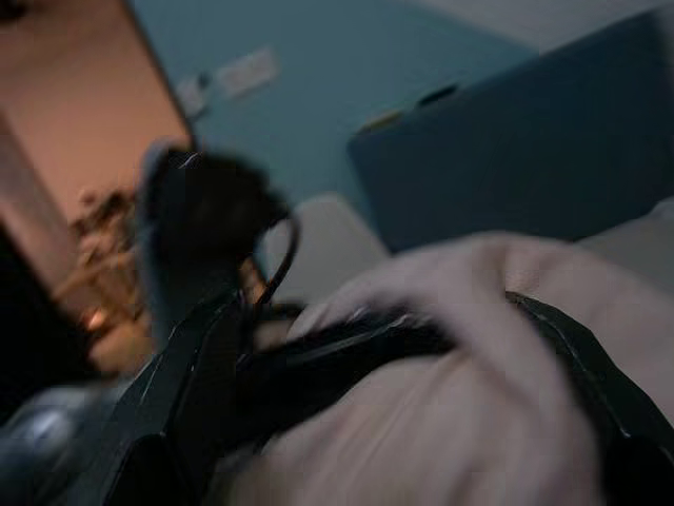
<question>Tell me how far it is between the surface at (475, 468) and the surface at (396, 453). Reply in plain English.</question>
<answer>Close to 17 mm.</answer>
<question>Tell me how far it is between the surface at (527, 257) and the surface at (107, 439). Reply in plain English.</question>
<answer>Close to 104 mm.</answer>
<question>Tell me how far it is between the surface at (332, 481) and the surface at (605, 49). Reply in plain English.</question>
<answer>Close to 999 mm.</answer>
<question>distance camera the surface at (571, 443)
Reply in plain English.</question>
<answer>Its depth is about 72 mm.</answer>
